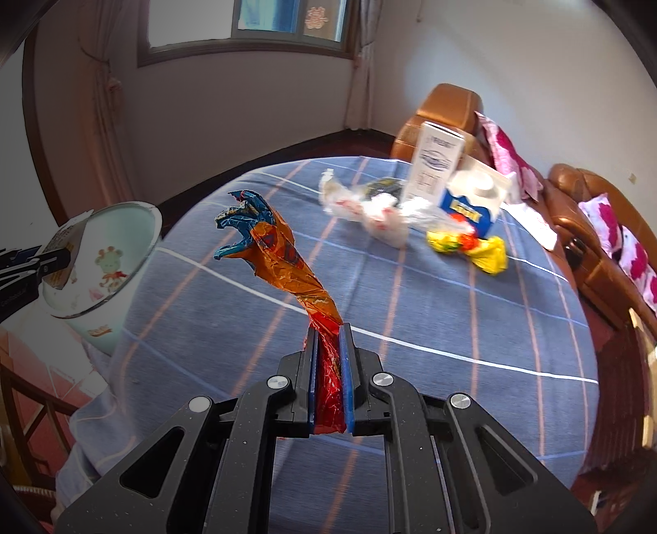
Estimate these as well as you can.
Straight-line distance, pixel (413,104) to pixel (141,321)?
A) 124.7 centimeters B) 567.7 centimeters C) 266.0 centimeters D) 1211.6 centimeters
C) 266.0 centimeters
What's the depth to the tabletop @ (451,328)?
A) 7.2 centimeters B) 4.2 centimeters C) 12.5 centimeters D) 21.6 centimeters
D) 21.6 centimeters
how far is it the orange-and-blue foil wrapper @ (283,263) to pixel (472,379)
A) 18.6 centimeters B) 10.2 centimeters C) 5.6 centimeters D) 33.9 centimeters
A) 18.6 centimeters
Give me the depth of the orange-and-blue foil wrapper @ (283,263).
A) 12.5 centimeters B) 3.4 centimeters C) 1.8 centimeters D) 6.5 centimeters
A) 12.5 centimeters
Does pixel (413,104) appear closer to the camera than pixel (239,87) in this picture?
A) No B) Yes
A) No
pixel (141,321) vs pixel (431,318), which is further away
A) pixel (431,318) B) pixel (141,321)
A) pixel (431,318)
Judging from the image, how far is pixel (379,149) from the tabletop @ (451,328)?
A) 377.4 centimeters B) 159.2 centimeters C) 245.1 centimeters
C) 245.1 centimeters
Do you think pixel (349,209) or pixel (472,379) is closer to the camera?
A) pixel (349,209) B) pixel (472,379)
B) pixel (472,379)
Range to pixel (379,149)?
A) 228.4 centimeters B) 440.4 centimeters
A) 228.4 centimeters
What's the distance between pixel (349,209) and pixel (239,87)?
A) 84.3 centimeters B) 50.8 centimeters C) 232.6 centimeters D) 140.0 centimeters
D) 140.0 centimeters
